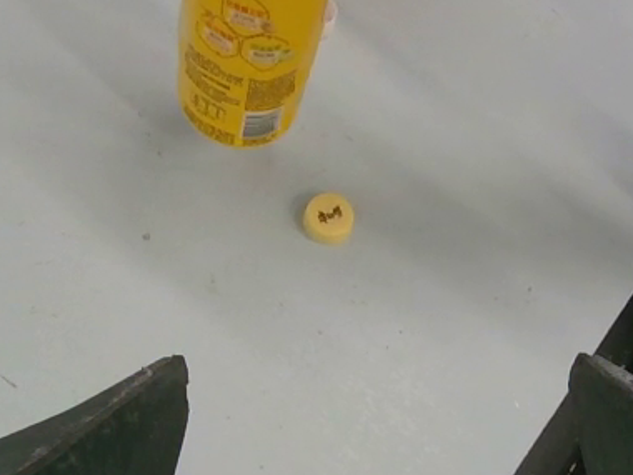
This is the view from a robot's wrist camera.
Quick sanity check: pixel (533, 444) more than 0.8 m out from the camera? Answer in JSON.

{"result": false}

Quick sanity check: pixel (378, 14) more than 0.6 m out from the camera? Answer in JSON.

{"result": false}

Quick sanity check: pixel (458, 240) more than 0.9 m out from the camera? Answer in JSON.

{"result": false}

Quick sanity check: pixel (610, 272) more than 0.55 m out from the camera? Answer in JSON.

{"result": false}

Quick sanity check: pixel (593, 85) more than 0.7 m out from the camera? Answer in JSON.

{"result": false}

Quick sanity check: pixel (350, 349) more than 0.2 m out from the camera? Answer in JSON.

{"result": true}

